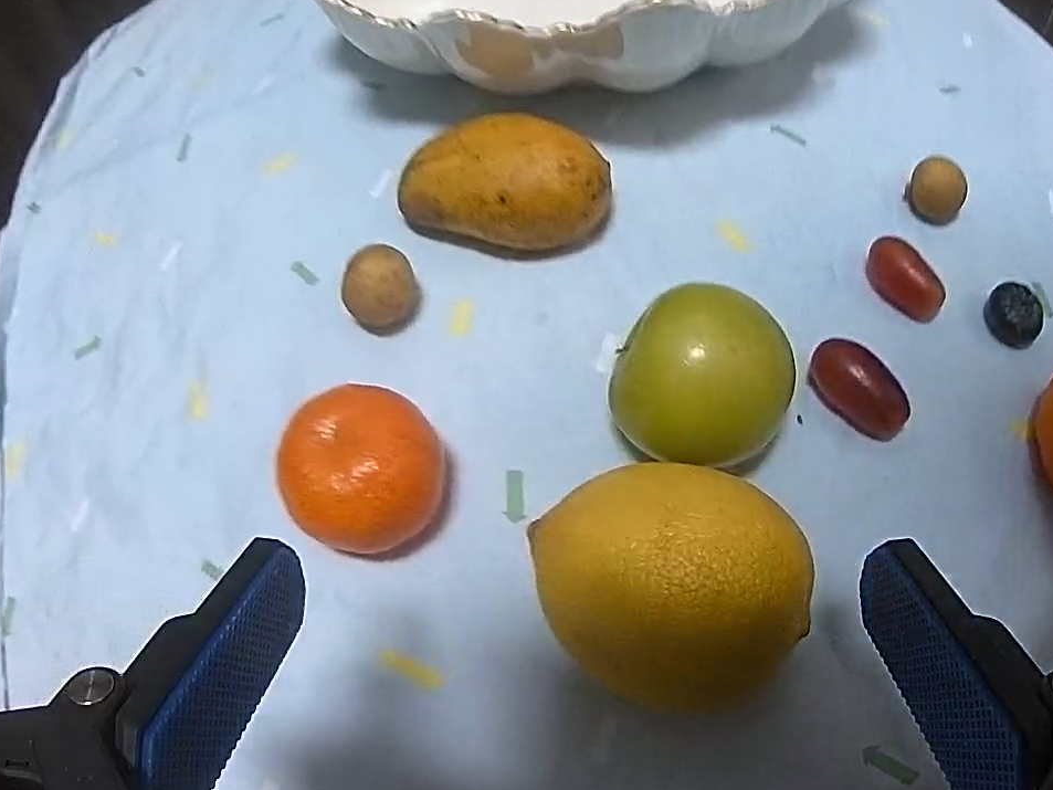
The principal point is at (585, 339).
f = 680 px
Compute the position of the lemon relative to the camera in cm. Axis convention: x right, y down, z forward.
1.7, 4.4, 12.4
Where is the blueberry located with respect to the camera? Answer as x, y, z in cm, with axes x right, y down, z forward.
14.0, -1.3, 19.0
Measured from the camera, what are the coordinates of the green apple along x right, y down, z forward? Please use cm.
2.8, 0.8, 15.6
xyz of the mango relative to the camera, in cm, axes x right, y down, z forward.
-2.4, -5.3, 20.9
